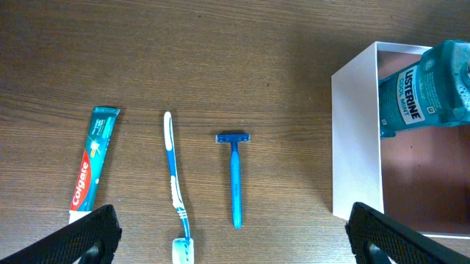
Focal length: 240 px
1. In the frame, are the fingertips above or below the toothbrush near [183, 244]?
In the frame, the fingertips are above the toothbrush near [183, 244].
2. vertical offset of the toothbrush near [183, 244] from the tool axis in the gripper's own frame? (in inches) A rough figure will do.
Shift 6 inches down.
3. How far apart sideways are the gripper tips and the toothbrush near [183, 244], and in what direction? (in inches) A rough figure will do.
Roughly 2 inches to the left.
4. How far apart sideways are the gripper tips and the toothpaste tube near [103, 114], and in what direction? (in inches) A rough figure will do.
Roughly 6 inches to the left.
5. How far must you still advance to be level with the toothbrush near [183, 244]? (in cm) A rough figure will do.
Something like 12 centimetres.
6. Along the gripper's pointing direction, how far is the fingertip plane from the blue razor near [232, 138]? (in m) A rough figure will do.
0.19 metres.
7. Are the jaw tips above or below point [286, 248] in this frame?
In the frame, the jaw tips are above point [286, 248].
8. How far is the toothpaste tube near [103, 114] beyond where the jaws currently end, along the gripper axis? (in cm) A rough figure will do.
It's 20 centimetres.
